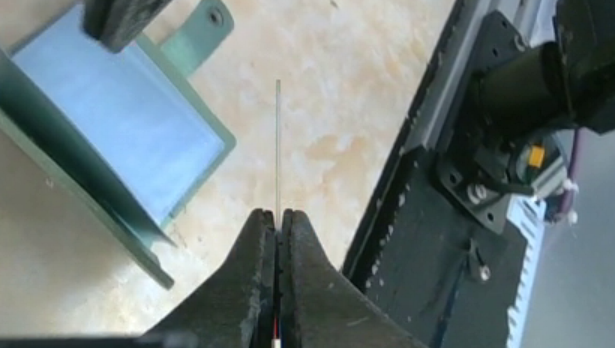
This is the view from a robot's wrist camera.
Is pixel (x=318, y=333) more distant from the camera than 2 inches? yes
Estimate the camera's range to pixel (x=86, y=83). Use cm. roughly 28.2 centimetres
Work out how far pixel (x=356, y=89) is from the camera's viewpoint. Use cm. roughly 41.4 centimetres
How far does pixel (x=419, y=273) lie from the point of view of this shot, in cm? roughly 39.7 centimetres
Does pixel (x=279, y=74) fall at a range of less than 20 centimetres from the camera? no
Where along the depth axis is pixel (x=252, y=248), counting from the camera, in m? roughly 0.116 metres
